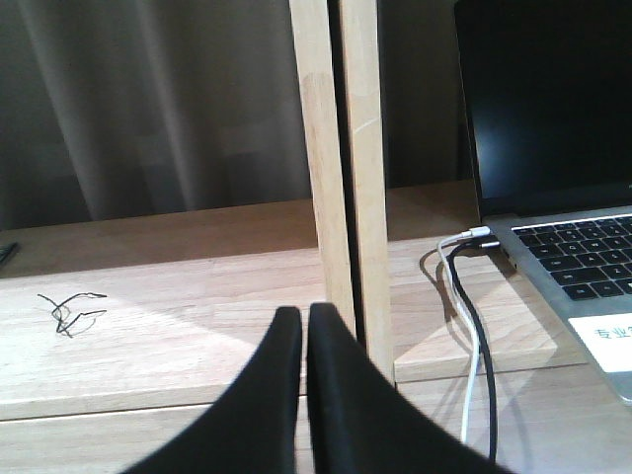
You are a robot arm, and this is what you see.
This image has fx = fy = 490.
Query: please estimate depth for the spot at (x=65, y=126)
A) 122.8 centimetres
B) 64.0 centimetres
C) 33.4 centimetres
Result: B
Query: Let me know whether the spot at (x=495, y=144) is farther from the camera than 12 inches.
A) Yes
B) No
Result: A
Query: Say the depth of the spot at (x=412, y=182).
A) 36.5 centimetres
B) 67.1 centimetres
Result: B
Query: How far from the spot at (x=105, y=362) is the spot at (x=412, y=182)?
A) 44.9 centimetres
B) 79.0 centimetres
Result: A
